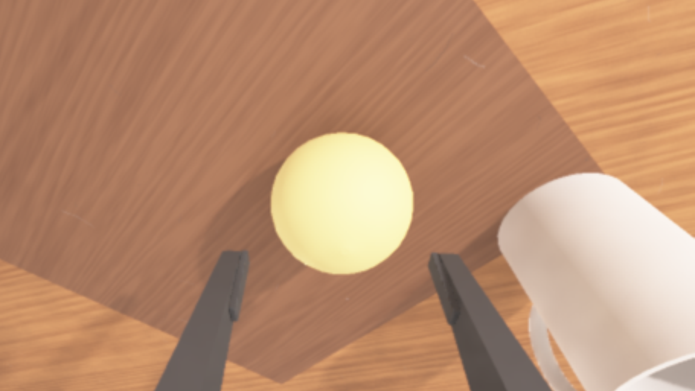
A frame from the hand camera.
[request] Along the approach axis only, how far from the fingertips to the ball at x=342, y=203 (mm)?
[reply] 20 millimetres
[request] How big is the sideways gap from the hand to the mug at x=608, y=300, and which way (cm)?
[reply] right 11.4 centimetres
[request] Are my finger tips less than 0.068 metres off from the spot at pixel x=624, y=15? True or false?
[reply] false
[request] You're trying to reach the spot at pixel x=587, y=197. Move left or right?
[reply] right
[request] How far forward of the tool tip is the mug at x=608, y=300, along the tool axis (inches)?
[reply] 0.2 inches
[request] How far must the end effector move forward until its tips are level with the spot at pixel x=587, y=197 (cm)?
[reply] 6.1 centimetres
